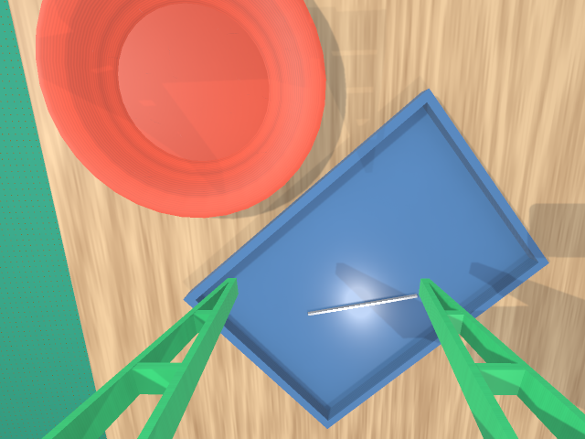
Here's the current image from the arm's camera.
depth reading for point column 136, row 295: 23.5 cm
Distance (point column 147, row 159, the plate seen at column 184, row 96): 4.6 cm
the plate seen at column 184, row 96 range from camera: 19.6 cm
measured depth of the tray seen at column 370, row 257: 21.5 cm
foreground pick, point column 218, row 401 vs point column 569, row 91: point column 569, row 91
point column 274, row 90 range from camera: 19.0 cm
